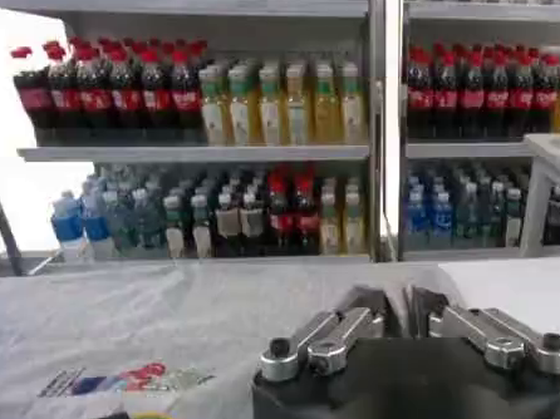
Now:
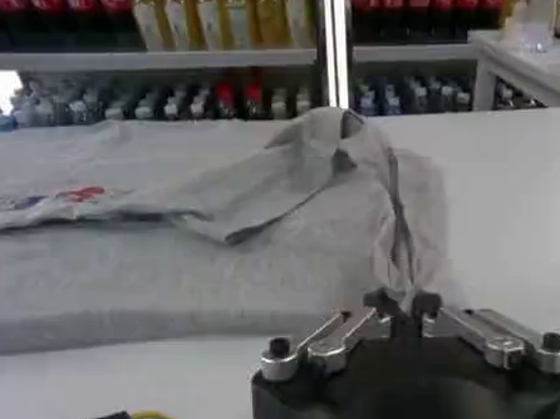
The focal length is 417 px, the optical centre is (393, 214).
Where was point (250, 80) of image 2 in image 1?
[302, 169]
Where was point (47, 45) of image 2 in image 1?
[121, 140]
